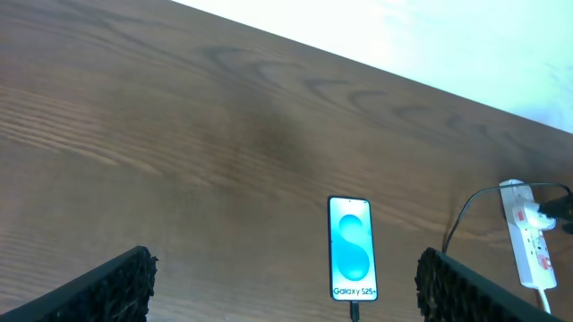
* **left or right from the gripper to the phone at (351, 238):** right
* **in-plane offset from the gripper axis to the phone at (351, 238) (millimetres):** 101 to the right, 244 down
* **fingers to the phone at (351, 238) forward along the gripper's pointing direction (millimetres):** 294
